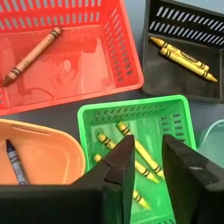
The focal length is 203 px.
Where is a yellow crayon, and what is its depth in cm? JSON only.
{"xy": [184, 59], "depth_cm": 27.2}
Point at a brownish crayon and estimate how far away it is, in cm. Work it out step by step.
Position in the image: (32, 56)
Endpoints: (2, 86), (60, 28)
Apparent span = √((60 - 2)² + (86 - 28)²) = 82 px
Actual span ≈ 9.0 cm
Distance = focal length × actual span / apparent span = 203 × 9.0 / 82 = 22.3 cm
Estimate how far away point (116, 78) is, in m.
0.24
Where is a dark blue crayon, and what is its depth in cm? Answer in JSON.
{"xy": [14, 163], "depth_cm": 20.3}
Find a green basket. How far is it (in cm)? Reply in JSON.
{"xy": [137, 118], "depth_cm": 24.9}
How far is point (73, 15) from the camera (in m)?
0.23
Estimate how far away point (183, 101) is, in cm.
21.0
